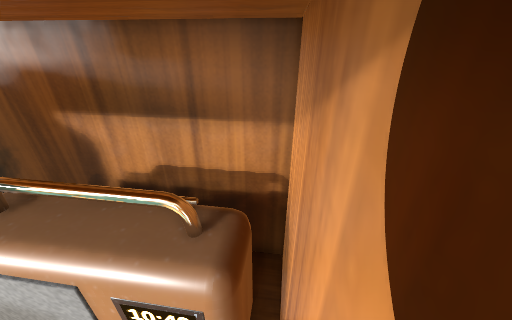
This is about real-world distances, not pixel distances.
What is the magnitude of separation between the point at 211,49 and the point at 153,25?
59 mm

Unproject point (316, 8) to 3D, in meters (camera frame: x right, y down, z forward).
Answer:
(0.022, -0.055, 0.081)

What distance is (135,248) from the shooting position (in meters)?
0.160

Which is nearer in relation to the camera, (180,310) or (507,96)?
(507,96)

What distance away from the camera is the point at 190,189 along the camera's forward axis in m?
0.303

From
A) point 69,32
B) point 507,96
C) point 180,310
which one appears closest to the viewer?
point 507,96

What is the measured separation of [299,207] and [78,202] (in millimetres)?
212

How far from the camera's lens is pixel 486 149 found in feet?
0.095

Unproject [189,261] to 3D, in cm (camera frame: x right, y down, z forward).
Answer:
(-4.5, 6.9, 15.2)

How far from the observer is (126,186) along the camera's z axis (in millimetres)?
318

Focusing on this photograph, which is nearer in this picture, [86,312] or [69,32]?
[86,312]

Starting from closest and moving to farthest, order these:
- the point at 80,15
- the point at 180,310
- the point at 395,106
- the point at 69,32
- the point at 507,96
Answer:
the point at 507,96, the point at 395,106, the point at 180,310, the point at 80,15, the point at 69,32

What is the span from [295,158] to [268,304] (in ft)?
0.698

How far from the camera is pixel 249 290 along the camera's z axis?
0.693ft

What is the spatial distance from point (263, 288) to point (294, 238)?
0.220 meters

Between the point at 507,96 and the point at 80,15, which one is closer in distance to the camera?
the point at 507,96

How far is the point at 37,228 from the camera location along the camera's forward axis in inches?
6.97

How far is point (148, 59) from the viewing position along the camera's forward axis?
22.9 cm

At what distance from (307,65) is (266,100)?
5.03 inches

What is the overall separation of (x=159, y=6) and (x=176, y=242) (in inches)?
5.93

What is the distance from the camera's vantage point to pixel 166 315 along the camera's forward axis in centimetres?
15.3

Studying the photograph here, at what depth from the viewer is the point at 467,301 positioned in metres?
0.030

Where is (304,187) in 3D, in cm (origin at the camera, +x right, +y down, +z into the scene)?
(1.7, 1.0, 8.0)
